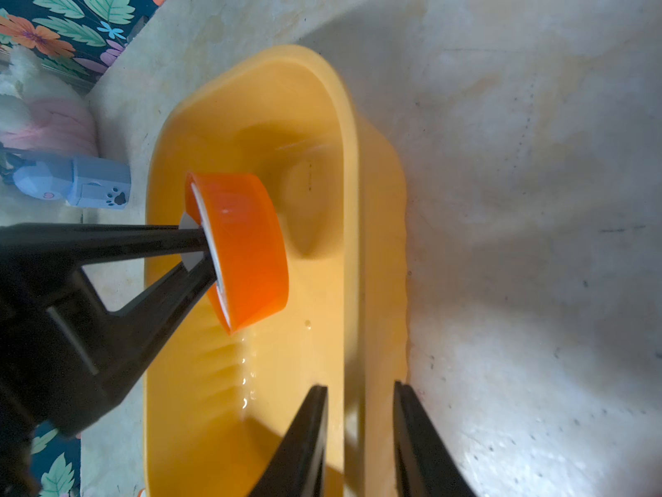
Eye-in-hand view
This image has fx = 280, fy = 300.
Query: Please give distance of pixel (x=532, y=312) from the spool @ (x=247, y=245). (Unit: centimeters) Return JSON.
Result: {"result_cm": 12.5}
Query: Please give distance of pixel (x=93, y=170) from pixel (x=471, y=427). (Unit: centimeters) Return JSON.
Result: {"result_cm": 45.8}
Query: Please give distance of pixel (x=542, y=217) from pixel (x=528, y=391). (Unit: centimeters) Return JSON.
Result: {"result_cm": 6.7}
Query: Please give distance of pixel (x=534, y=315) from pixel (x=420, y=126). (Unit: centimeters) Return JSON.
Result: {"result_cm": 9.7}
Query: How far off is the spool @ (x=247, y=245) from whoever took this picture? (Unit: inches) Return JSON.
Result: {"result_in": 5.1}
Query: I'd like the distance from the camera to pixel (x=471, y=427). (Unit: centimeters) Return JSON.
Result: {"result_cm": 12.5}
